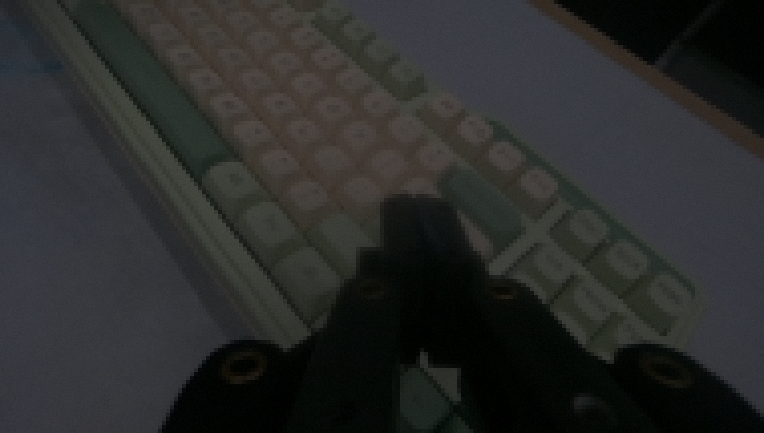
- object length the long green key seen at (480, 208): 1.4 inches
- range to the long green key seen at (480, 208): 6.3 inches
